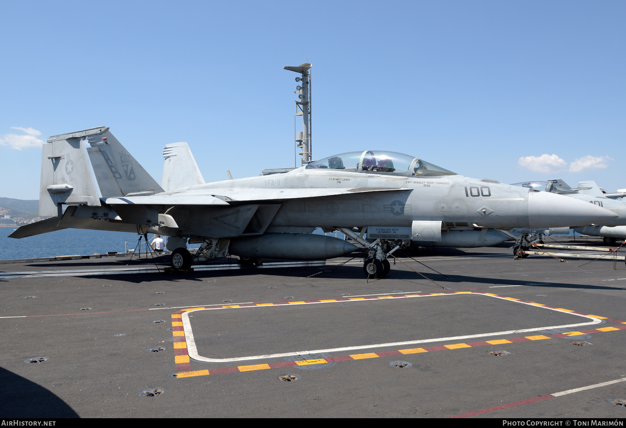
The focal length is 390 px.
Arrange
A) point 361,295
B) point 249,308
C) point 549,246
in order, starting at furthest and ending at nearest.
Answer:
1. point 549,246
2. point 361,295
3. point 249,308

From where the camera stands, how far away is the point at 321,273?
1249 cm

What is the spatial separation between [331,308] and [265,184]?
628 centimetres

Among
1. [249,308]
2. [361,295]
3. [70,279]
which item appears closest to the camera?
[249,308]

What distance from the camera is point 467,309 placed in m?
7.15

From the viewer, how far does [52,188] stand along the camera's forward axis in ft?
41.0

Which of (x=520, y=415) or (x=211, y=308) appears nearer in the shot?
(x=520, y=415)

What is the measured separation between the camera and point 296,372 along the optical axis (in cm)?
411

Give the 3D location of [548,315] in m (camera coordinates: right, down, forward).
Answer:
(4.05, 1.75, 6.77)

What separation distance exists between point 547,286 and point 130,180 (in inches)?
574

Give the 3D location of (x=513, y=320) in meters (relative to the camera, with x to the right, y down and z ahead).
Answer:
(3.26, 1.73, 6.38)

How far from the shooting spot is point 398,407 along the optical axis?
3.29 meters

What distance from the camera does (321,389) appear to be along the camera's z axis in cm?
366

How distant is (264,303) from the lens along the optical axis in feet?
25.3

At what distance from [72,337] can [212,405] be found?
3174 millimetres

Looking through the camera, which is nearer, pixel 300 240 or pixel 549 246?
pixel 300 240

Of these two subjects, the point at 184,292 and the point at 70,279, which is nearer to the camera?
the point at 184,292

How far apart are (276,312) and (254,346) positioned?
189 centimetres

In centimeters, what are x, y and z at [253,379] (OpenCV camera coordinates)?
(-60, 166, 394)

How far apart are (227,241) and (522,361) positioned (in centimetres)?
1028

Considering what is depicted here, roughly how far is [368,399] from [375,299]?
472 cm

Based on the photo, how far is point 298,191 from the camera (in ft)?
37.6

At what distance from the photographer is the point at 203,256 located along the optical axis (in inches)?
523
